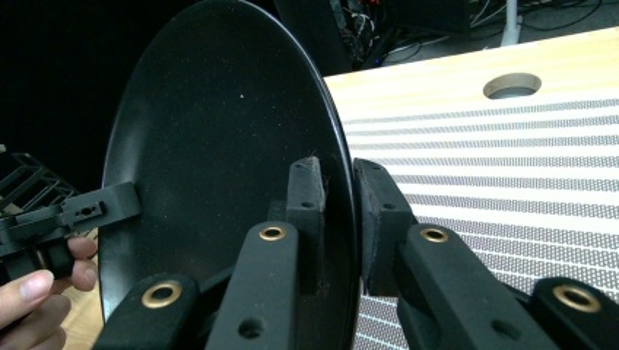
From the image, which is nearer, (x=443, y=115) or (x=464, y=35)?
(x=443, y=115)

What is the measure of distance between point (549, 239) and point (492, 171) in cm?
7.0

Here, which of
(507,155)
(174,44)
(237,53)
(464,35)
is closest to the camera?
(237,53)

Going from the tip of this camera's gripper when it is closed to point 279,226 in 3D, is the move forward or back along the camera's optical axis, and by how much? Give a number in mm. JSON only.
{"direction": "back", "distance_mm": 39}

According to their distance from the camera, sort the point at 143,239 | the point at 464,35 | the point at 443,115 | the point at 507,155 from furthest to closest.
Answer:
the point at 464,35, the point at 443,115, the point at 507,155, the point at 143,239

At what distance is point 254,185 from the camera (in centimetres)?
16.0

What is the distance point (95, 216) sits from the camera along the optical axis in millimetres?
204

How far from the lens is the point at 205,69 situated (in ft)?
0.57

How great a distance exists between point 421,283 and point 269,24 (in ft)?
0.35

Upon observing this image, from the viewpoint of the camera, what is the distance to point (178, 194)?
0.651ft

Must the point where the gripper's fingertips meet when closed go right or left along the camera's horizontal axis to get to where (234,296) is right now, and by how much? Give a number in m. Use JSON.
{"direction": "left", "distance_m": 0.021}

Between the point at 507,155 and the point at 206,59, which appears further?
the point at 507,155

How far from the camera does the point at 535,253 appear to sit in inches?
7.83

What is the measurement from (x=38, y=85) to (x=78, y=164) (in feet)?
0.82

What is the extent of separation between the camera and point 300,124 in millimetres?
123

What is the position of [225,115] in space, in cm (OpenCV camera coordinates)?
(-4.5, -3.2, 17.1)

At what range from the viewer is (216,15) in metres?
0.15

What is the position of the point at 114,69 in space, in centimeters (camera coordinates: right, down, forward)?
(-65.5, -35.6, 106.2)

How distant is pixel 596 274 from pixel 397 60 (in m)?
1.77

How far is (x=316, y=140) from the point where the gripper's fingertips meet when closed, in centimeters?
2.0

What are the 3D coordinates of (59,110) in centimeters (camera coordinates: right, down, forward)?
(-75.6, -19.6, 95.2)

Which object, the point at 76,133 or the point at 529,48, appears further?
the point at 76,133

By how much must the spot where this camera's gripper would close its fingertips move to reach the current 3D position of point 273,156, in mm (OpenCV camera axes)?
(-25, -15, 33)

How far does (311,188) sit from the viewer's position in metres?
0.08

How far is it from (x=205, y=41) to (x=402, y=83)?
298 millimetres

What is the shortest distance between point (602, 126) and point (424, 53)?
5.387ft

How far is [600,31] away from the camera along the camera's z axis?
1.055 ft
